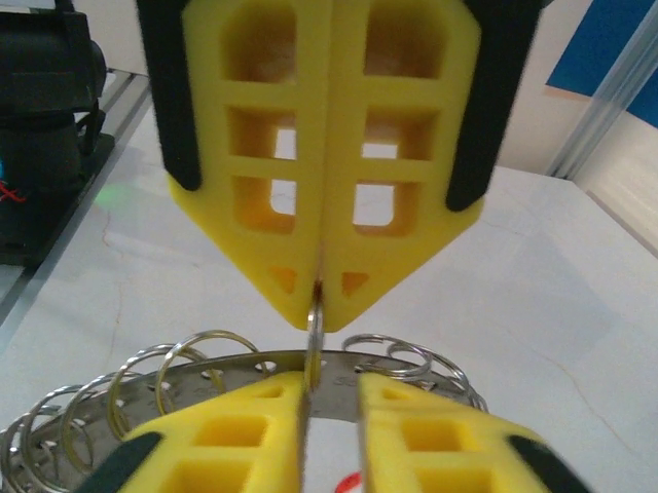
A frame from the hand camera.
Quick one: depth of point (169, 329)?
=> 27.3 centimeters
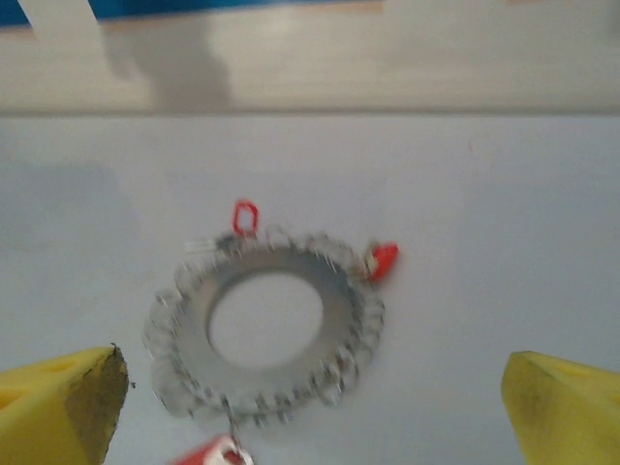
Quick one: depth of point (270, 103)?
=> 56.0 centimeters
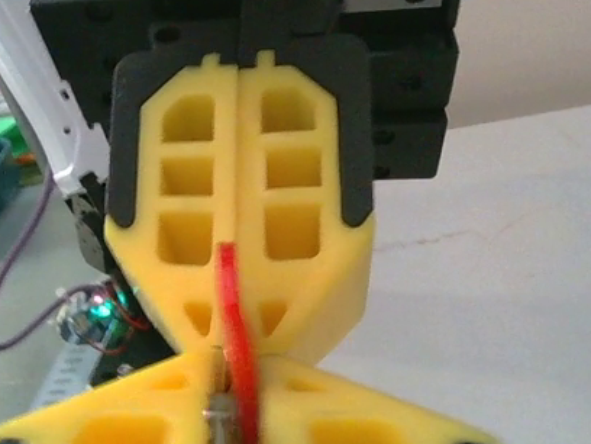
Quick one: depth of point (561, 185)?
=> 53.7 centimeters
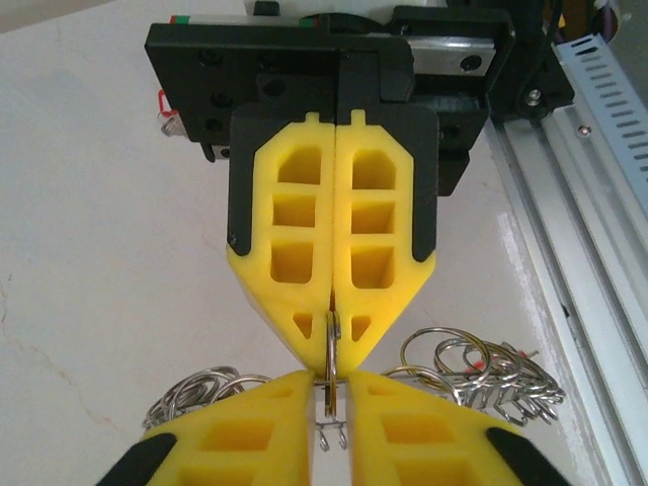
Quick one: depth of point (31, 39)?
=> 55.6 centimeters
